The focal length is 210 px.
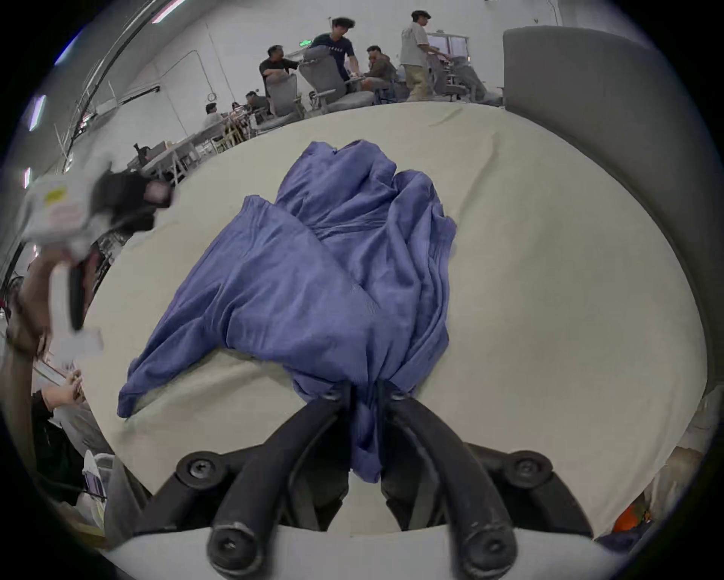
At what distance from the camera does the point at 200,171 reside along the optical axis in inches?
33.87
